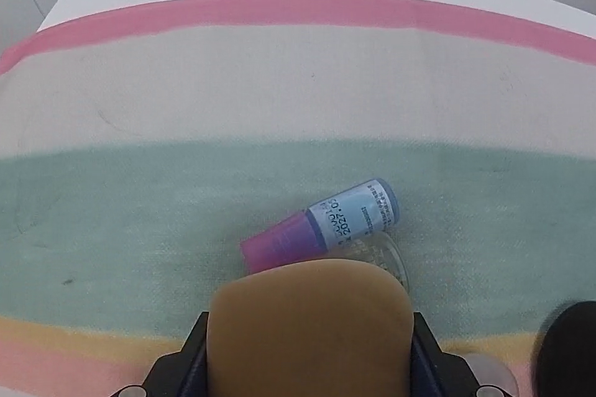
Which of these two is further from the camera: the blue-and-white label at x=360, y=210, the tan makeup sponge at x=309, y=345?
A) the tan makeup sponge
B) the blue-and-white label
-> B) the blue-and-white label
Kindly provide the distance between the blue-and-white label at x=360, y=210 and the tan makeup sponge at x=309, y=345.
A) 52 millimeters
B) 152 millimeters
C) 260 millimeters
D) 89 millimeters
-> A) 52 millimeters
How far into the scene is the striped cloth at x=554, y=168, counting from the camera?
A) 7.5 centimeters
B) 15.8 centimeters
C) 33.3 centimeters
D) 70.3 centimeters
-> B) 15.8 centimeters
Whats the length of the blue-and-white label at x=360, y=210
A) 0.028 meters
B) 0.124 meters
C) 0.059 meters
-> A) 0.028 meters
